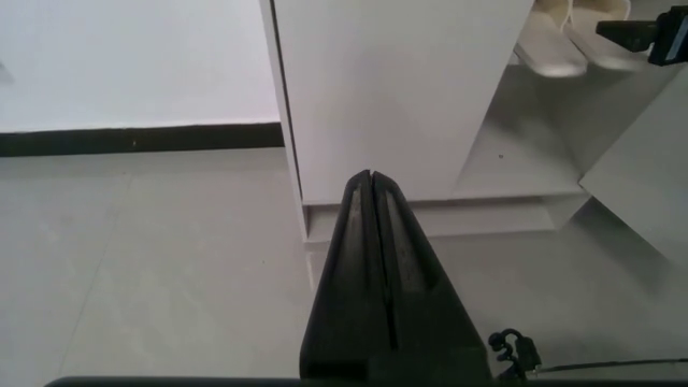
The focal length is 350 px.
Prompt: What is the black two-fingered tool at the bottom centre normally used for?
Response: It is used for gripping and picking things up.

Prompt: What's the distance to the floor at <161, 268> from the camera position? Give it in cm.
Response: about 52 cm

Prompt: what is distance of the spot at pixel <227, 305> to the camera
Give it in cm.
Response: about 49 cm

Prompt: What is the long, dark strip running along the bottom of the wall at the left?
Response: It is a baseboard, also called a skirting board.

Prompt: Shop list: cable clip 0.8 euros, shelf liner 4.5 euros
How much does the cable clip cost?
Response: 0.8 euros

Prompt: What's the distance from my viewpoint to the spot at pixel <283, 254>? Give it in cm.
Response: about 54 cm

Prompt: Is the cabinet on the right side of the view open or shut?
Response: It is open, with its inside showing.

